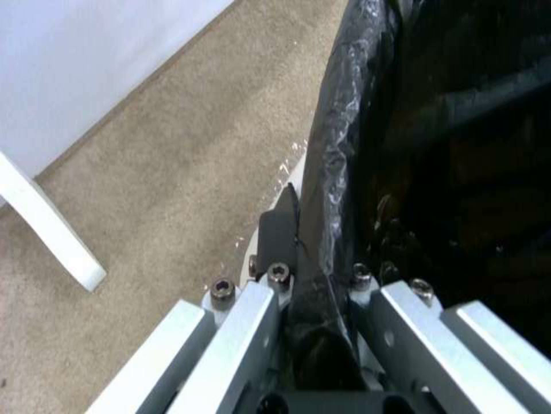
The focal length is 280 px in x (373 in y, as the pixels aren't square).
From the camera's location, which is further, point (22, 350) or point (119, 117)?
point (119, 117)

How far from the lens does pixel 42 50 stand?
28.9cm

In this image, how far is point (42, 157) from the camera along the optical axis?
1.138 ft

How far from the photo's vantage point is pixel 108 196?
0.384 meters

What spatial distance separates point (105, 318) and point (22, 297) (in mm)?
95

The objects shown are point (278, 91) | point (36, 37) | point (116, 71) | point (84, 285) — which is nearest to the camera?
point (36, 37)

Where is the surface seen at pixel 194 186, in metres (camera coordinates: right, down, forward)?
(-0.118, -0.023, 0.411)

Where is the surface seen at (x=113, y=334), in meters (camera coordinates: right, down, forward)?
(-0.194, 0.114, 0.332)

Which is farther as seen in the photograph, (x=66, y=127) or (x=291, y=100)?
(x=291, y=100)

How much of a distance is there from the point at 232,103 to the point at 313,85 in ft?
0.501

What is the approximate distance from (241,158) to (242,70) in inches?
5.38

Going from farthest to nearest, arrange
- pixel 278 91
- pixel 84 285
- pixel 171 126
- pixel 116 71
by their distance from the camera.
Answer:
pixel 278 91 > pixel 171 126 > pixel 116 71 > pixel 84 285

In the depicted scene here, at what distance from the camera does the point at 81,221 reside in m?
0.369

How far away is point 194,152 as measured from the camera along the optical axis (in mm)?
428

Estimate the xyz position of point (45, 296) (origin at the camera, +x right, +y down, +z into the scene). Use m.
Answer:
(-0.276, 0.081, 0.333)

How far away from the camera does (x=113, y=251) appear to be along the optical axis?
0.363 m

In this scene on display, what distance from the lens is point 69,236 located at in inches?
12.53

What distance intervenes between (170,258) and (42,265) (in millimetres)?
151

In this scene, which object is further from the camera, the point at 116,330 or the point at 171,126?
the point at 171,126

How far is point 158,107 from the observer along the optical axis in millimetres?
441

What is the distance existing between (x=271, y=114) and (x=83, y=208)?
29.6 cm

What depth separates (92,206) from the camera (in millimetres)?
377

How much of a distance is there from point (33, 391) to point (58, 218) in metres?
0.142
